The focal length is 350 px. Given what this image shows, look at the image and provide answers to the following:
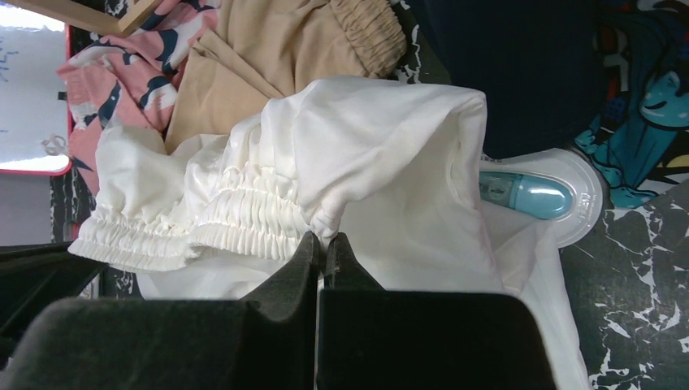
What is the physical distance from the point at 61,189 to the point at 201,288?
18.80 inches

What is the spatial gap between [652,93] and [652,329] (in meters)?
0.14

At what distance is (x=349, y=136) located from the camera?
13.0cm

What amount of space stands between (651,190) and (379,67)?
19.2 centimetres

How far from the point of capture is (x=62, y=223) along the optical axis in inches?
24.61

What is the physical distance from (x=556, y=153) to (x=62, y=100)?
67.2 cm

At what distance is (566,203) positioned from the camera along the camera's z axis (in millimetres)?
221

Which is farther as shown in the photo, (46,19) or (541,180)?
(46,19)

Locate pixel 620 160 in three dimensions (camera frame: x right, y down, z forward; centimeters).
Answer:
(16.2, -2.2, 20.5)

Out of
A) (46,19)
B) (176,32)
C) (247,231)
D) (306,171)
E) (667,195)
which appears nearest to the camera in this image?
(306,171)

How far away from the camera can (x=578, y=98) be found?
0.662ft

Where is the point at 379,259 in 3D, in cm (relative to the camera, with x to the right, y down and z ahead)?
(1.7, 3.1, 18.2)

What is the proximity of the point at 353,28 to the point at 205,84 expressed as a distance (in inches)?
6.21

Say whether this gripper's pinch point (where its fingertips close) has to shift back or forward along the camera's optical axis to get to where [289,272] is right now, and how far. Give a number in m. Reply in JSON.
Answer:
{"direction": "back", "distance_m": 0.053}

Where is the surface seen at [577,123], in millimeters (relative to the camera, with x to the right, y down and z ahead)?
(140, -45, 211)

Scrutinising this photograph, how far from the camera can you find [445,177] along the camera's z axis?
0.17 meters

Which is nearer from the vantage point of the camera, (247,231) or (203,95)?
(247,231)

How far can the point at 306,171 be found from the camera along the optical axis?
13.7 centimetres

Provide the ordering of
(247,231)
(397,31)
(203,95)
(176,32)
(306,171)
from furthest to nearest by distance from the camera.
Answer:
(176,32) > (203,95) > (397,31) > (247,231) > (306,171)

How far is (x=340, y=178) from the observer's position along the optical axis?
0.13 metres

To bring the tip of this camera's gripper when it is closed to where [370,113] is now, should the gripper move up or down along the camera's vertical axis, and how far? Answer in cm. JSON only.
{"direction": "up", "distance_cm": 4.9}

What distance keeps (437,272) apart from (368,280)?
0.12 metres

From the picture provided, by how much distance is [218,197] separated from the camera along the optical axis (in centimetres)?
19.8

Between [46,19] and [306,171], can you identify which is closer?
[306,171]

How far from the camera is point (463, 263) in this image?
0.633ft

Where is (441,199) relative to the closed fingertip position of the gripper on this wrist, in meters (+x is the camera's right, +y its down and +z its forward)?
(0.055, -0.017, 0.025)

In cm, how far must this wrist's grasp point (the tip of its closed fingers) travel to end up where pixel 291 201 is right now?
3.1
